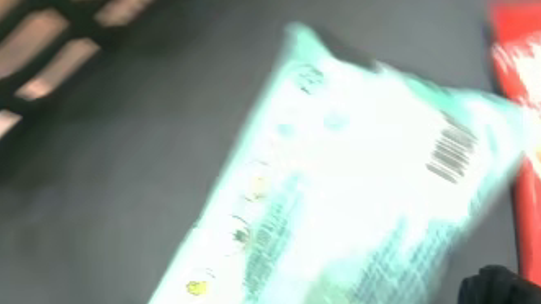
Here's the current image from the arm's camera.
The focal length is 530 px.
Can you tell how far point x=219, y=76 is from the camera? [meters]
About 0.194 m.
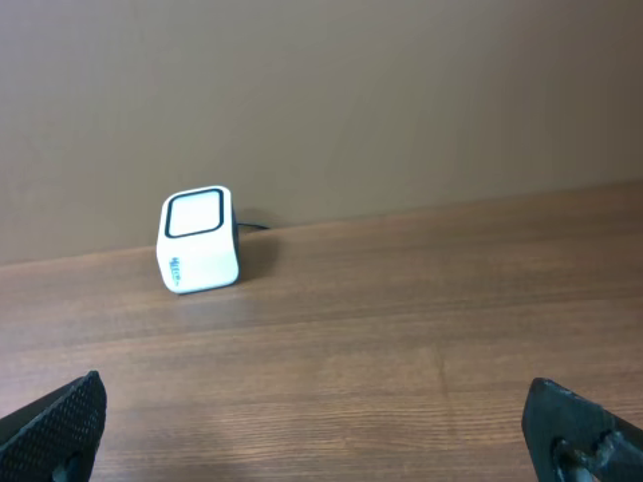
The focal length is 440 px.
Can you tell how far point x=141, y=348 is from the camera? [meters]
About 0.431 m.
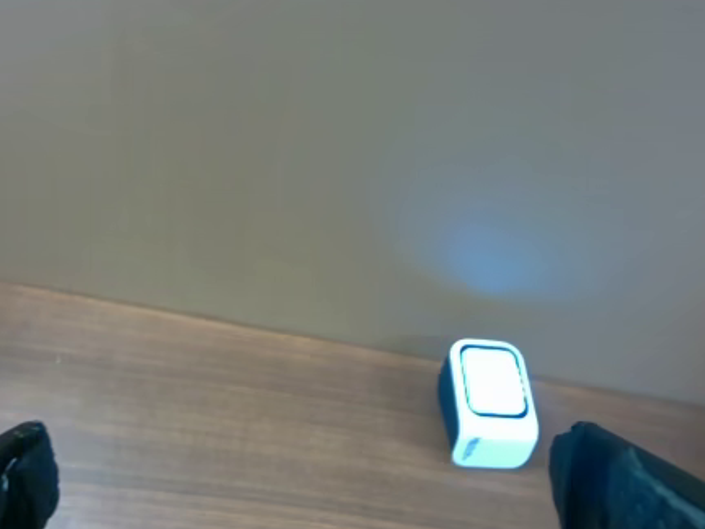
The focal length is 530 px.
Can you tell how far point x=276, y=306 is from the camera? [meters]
About 0.676 m.
